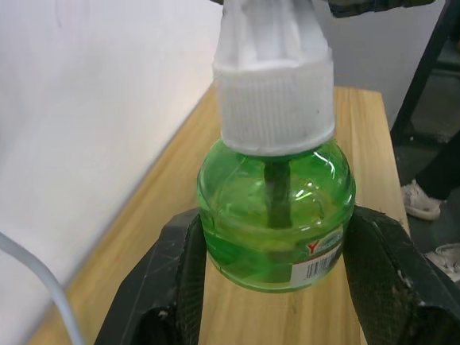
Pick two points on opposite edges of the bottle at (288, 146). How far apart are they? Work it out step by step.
Actual size: about 3.2 cm
Edges: (213, 146), (338, 146)
Size in the image = 338 - 213 = 125 px
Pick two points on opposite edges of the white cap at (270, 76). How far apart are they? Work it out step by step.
Actual size: about 2.3 cm
Edges: (215, 78), (332, 75)
Size in the image = sqrt((332 - 215)^2 + (78 - 75)^2) = 117 px
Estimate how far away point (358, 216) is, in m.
0.082
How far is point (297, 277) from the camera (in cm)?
8.1
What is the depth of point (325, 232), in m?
0.075
